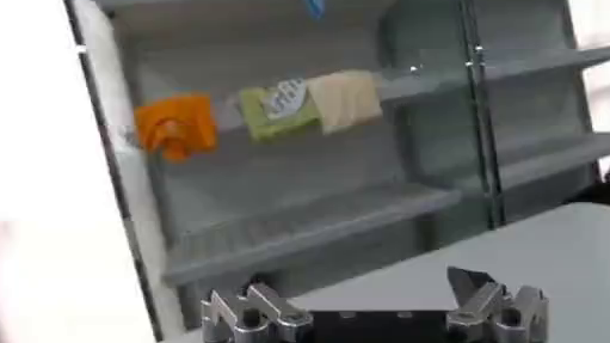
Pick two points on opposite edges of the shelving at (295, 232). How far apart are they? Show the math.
Actual span ~ 88.1 cm
Opposite edges: (167, 267), (452, 190)
Span in the image = sqrt((452 - 167)**2 + (267 - 190)**2) = 295 px
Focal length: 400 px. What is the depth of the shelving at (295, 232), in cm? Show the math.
Depth = focal length * actual span / span in the image = 400 * 88.1 / 295 = 119.5 cm
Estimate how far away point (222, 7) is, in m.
1.13
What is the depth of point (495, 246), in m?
0.60
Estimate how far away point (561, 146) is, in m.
1.65
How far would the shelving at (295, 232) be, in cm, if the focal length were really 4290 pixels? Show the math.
Depth = focal length * actual span / span in the image = 4290 * 88.1 / 295 = 1281.2 cm
